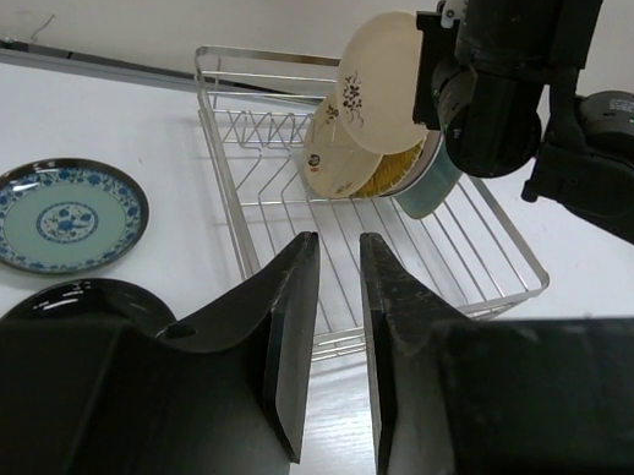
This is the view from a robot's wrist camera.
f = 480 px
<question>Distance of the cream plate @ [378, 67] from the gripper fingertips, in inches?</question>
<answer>16.0 in</answer>
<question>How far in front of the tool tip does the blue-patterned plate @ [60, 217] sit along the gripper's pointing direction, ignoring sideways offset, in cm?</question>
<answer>19.4 cm</answer>
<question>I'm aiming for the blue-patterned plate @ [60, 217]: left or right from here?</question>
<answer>Left</answer>
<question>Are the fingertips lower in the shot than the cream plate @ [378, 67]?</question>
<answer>Yes</answer>
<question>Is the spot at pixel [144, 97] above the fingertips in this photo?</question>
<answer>Yes</answer>
